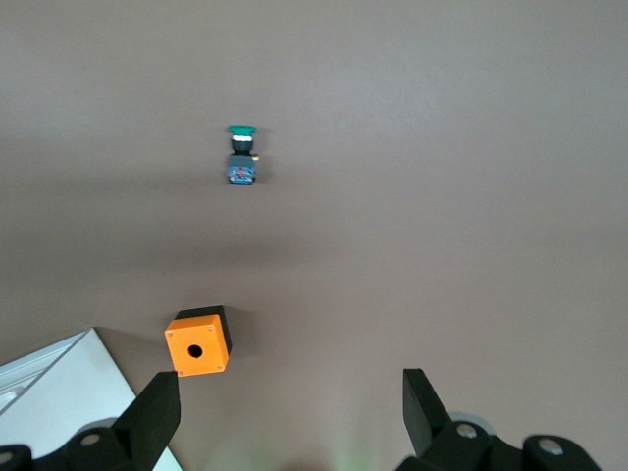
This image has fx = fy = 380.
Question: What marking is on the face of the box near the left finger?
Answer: It has a round black spot in the middle of its face.

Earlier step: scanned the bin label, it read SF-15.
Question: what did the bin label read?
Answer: SF-15

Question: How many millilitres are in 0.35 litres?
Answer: There are 350 millilitres in 0.35 litres.

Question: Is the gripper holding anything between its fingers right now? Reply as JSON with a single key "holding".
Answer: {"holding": false}

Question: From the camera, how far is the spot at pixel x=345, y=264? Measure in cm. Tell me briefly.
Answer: The camera is 58.5 cm from the spot at pixel x=345, y=264.

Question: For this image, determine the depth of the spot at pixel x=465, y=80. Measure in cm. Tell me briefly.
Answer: It's about 51.4 cm away.

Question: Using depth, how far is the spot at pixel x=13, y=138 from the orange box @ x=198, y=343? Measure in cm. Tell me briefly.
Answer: Straight line: 38.7 cm.

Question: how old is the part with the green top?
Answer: Can't tell from the photo.

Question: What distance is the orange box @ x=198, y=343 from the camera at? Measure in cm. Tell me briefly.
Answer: About 54.9 cm from the camera.

